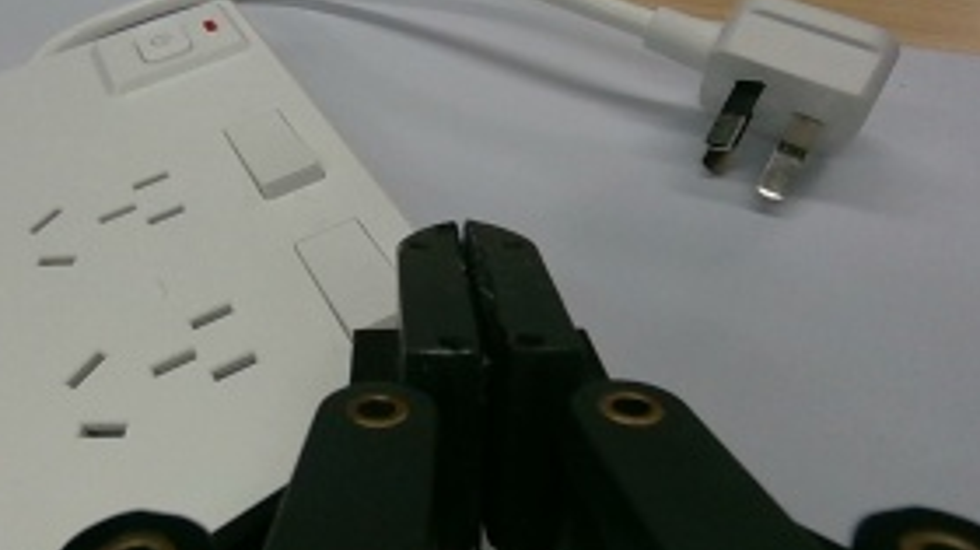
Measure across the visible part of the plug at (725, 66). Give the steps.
Physical span ≈ 5.1 cm
Opposite edges: (652, 32), (858, 128)
Span in pixels = √((858 - 652)² + (128 - 32)²) = 227 px
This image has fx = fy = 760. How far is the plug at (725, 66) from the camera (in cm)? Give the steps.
Depth = focal length · physical span / span in pixels = 760 · 5.1 / 227 = 17.1 cm
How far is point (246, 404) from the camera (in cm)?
12.4
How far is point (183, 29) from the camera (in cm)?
20.8
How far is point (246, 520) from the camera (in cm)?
6.9
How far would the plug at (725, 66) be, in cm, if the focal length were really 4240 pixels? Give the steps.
Depth = focal length · physical span / span in pixels = 4240 · 5.1 / 227 = 95.3 cm
